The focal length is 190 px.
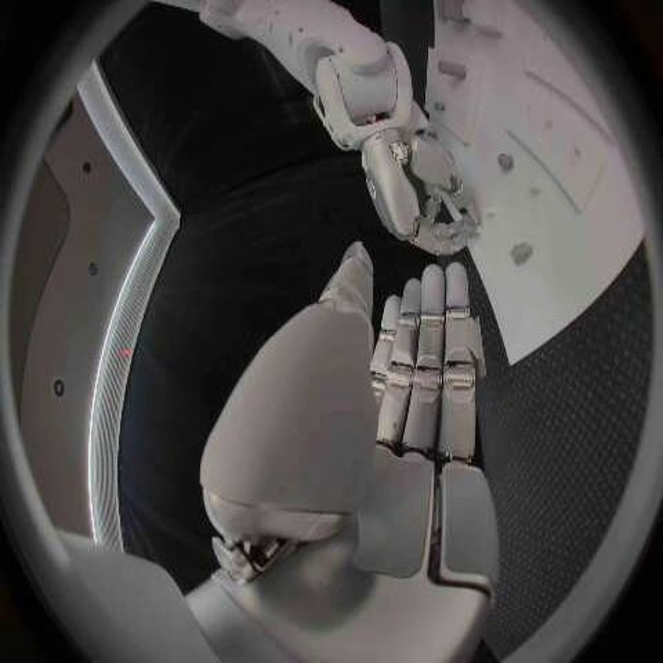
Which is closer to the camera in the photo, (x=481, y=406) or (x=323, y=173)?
(x=481, y=406)

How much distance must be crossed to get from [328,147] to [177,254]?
1.376 meters

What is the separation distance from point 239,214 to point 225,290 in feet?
1.875

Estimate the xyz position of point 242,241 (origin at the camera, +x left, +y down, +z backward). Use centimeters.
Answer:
(56.7, -44.0, -102.2)

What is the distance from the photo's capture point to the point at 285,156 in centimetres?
124.0

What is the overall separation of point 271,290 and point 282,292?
0.195 feet

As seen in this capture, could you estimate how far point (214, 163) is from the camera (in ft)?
3.620

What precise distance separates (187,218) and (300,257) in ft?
4.645

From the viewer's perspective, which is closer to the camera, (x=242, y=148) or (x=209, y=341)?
(x=209, y=341)

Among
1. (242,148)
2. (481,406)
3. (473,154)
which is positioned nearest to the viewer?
(473,154)

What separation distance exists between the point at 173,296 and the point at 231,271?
0.486 m

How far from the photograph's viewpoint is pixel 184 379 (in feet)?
2.364

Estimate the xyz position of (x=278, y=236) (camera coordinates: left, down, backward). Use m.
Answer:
(0.319, -0.422, -0.978)

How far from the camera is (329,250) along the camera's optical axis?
87.9 cm

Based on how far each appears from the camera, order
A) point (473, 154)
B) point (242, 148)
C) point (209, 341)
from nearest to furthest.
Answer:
point (473, 154) < point (209, 341) < point (242, 148)

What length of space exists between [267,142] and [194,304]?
1094 mm

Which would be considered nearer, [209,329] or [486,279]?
[486,279]

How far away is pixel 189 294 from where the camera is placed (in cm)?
92.5

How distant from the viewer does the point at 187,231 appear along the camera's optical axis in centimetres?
123.5

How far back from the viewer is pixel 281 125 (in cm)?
103.8

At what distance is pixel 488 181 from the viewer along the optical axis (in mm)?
173

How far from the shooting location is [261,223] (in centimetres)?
106.0

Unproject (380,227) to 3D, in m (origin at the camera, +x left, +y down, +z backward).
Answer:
(-0.227, -0.424, -0.894)
